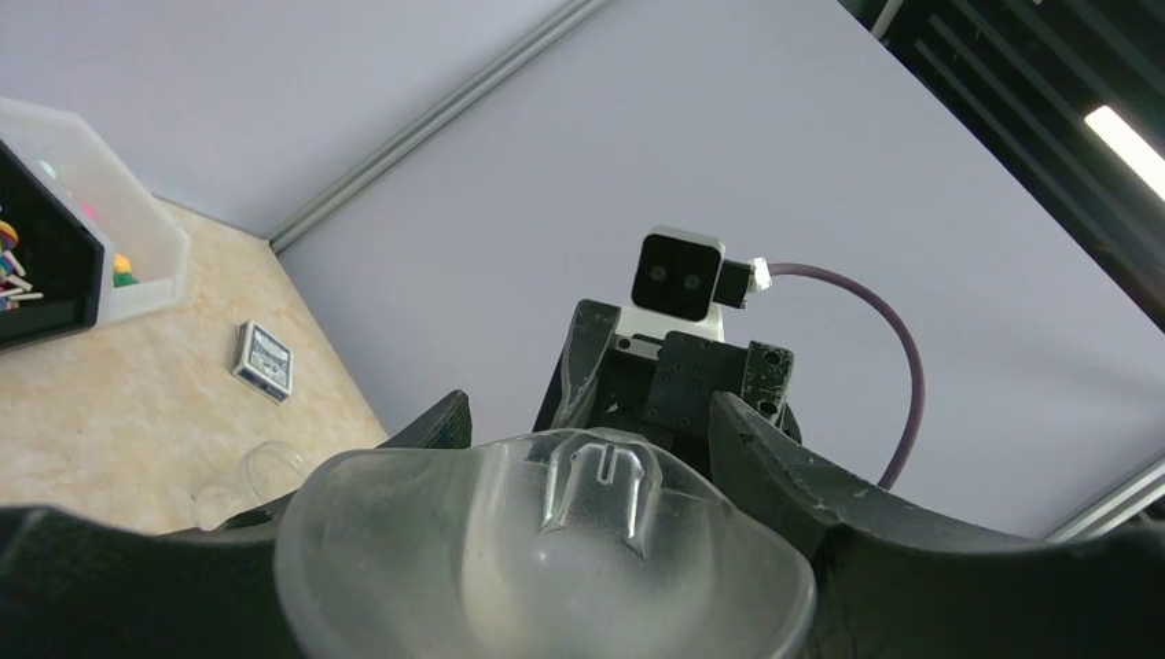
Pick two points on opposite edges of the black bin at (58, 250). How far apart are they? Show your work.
True span ≈ 5.7 cm
Opposite edges: (18, 245), (100, 245)
Span in the image = 100 − 18 = 82 px
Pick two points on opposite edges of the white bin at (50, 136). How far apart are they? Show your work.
True span ≈ 18.7 cm
Opposite edges: (54, 110), (159, 309)
Span in the image = √((159 − 54)² + (309 − 110)²) = 225 px
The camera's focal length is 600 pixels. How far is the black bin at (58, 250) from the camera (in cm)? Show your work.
Distance = focal length × true span ÷ span in the image = 600 × 5.7 ÷ 82 = 41.7 cm
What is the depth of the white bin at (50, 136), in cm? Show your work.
Distance = focal length × true span ÷ span in the image = 600 × 18.7 ÷ 225 = 49.9 cm
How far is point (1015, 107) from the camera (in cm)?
296.3
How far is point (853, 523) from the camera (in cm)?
7.0
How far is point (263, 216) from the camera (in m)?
0.905
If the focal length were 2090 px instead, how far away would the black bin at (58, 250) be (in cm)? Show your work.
Distance = focal length × true span ÷ span in the image = 2090 × 5.7 ÷ 82 = 145.3 cm
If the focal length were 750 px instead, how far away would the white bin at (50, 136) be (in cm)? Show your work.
Distance = focal length × true span ÷ span in the image = 750 × 18.7 ÷ 225 = 62.3 cm
